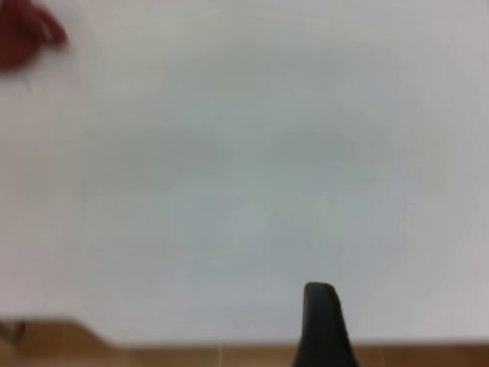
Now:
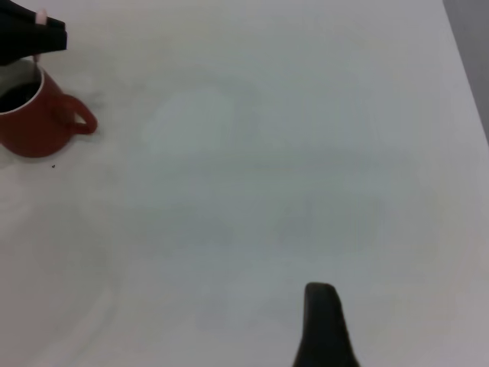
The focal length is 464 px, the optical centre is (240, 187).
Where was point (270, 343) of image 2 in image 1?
[268, 281]
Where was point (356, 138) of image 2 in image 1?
[365, 65]
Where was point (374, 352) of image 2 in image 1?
[373, 291]
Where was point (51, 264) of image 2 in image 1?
[41, 198]
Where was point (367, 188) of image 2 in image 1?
[375, 121]
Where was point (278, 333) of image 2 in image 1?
[276, 271]
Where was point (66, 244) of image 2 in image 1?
[56, 177]
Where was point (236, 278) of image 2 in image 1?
[234, 216]
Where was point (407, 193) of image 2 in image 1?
[417, 127]
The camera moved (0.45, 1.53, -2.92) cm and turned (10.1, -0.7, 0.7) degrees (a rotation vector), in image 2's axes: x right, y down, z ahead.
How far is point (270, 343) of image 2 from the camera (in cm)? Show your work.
Match in image 1: (268, 281)
Lens distortion: small
Without the rotation = (268, 281) rotated by (-10.1, 0.7, -0.7) degrees = (277, 370)
Disparity in y = 370 - 343 = 27 px
Pixels from centre = 370 - 187 = 183 px
Depth = (focal length * move down - pixels from centre * move ahead) / disparity = (464 * 1.53 - 183 * (-2.92)) / 27 = (709.92 - (-534.36)) / 27 = 1244.28 / 27 = 46.1 cm
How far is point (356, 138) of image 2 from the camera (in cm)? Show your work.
Match in image 1: (365, 65)
Lens distortion: small
Without the rotation = (365, 65) rotated by (-10.1, 0.7, -0.7) degrees = (366, 148)
Disparity in x = 366 - 356 = 10 px
Pixels from centre = 366 - 240 = 126 px
Depth = (focal length * move right - pixels from centre * move ahead) / disparity = (464 * 0.45 - 126 * (-2.92)) / 10 = (208.8 - (-367.92)) / 10 = 576.72 / 10 = 57.7 cm
